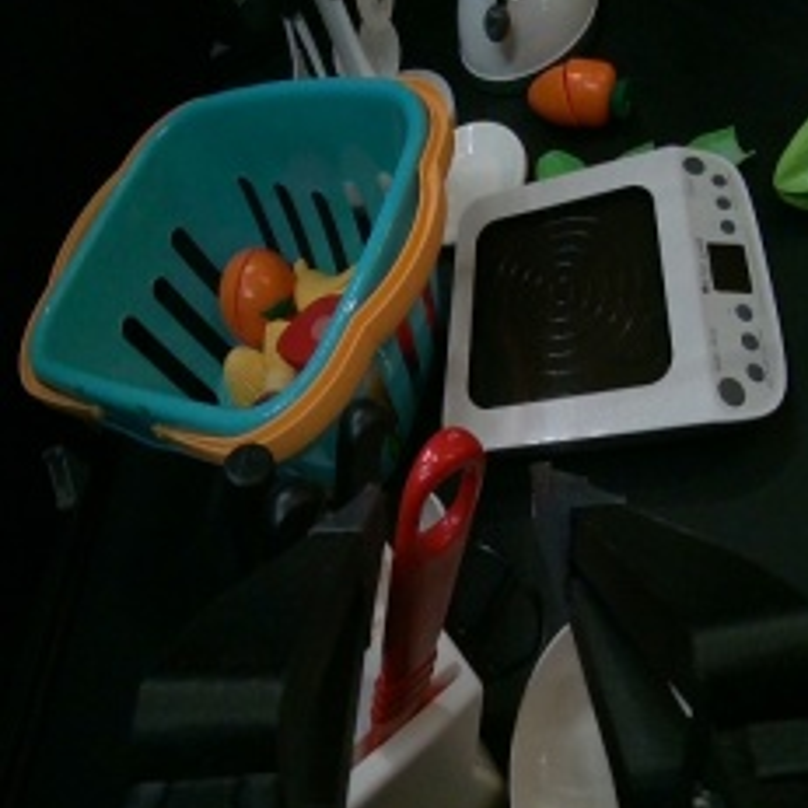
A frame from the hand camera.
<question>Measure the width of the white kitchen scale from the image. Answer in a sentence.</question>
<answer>The estimated width of the white kitchen scale is 7.1 inches.</answer>
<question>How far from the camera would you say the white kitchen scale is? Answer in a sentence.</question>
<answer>The camera is separated from the white kitchen scale by 12.4 inches.</answer>
